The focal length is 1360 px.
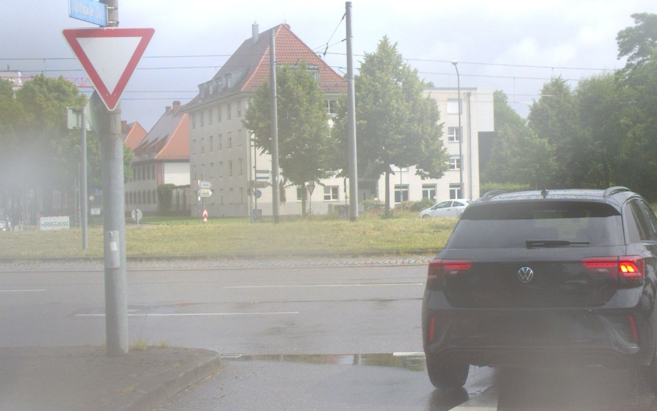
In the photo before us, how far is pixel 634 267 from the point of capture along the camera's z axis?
30.8 ft

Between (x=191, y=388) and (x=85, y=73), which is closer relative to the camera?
(x=191, y=388)

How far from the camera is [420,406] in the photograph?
385 inches

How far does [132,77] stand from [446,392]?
420 centimetres

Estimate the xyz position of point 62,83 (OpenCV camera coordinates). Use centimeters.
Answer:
(-235, -107, 1202)

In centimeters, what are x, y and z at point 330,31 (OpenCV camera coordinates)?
(2, -153, 1204)

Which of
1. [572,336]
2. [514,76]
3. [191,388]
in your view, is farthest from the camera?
[514,76]

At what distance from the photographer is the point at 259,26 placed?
1209cm

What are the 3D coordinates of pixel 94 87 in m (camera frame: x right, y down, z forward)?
(-2.13, -1.07, 12.41)

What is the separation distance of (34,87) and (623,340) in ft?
18.5

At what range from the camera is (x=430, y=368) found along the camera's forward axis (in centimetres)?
982

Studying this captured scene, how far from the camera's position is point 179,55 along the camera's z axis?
12.1 metres

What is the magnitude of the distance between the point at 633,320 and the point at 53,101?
5.52m

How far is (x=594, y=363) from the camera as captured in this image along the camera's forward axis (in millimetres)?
9414

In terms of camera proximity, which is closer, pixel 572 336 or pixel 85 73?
pixel 572 336

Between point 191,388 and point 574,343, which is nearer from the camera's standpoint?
point 574,343

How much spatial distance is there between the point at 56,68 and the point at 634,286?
5.72 metres

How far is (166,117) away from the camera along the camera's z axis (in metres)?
12.1

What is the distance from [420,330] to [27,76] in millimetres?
4411

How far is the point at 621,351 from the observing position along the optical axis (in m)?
9.36

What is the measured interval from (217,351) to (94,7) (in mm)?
3347

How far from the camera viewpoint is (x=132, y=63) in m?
12.1

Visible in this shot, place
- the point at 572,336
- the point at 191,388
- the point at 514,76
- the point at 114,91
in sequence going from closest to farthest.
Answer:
the point at 572,336 < the point at 191,388 < the point at 114,91 < the point at 514,76
